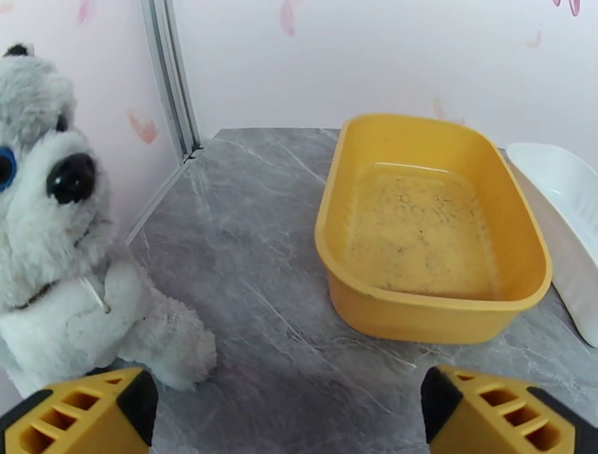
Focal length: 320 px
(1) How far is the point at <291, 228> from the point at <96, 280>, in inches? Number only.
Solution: 7.5
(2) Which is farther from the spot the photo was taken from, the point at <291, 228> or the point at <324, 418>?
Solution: point at <291, 228>
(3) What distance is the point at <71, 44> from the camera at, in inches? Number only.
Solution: 8.9
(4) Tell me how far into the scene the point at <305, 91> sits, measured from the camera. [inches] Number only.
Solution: 16.2
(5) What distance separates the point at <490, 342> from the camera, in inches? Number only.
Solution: 7.1
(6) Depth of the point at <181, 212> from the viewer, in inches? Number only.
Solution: 12.8
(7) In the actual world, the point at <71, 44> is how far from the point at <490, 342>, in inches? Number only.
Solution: 19.2
